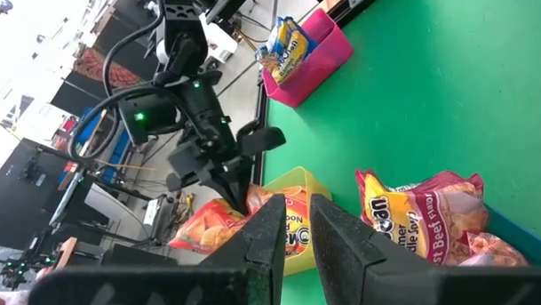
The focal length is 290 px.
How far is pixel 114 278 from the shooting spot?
0.116 feet

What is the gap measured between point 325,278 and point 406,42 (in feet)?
1.542

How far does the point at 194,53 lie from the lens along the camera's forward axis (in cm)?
36.8

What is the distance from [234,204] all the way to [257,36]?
3530 millimetres

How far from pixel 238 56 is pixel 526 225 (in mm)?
3954

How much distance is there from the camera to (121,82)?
17.797 ft

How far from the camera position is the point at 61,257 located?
2232 mm

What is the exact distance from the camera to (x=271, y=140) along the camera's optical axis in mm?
362

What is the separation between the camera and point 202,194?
282.0cm

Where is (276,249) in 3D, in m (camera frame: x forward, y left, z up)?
(0.067, -0.001, -0.023)

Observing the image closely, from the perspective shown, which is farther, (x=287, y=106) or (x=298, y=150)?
(x=287, y=106)

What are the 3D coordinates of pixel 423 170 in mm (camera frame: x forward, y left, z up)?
(339, -181, -21)

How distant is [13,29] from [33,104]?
1.066 metres

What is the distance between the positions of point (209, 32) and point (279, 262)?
4185 millimetres

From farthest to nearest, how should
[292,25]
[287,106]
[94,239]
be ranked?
[94,239] → [287,106] → [292,25]

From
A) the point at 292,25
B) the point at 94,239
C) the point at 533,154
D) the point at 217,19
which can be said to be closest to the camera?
the point at 533,154

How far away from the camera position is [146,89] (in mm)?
368

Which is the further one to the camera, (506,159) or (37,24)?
(37,24)

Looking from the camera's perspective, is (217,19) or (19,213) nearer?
(217,19)

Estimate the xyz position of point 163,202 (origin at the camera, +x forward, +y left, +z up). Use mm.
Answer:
(3297, 1236, -572)

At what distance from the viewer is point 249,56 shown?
356.1cm

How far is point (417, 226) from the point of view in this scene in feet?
0.715

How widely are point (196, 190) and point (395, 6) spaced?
2712mm
